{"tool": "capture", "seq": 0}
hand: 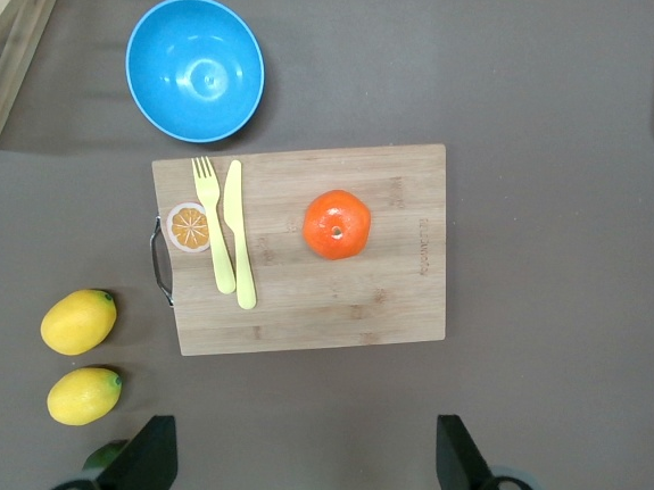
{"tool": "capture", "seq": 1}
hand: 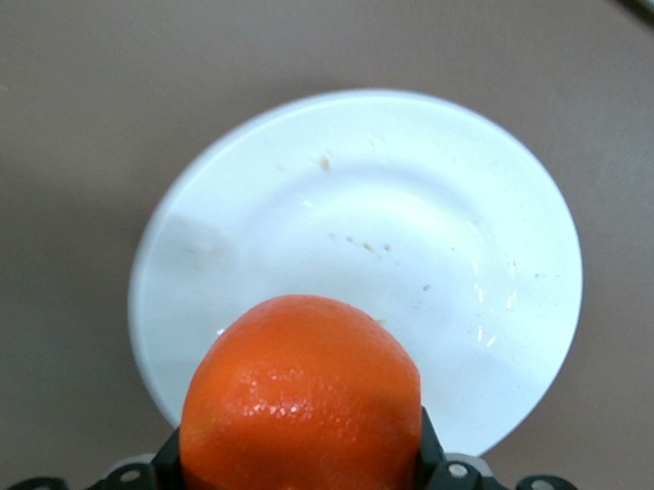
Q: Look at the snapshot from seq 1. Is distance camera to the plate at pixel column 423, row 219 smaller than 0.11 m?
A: No
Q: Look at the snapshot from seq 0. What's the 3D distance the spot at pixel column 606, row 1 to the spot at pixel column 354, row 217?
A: 0.367 m
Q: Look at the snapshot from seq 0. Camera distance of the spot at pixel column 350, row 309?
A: 0.534 m
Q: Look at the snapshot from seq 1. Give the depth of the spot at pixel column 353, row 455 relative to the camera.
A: 0.117 m
